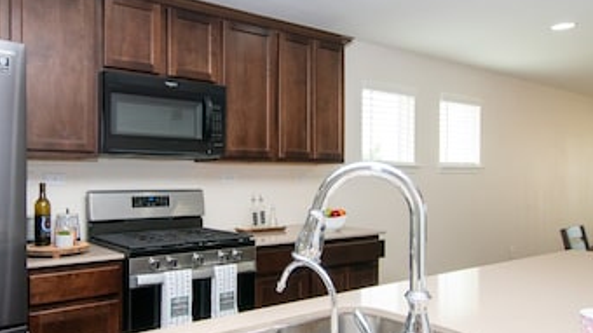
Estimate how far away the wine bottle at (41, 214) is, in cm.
282.0
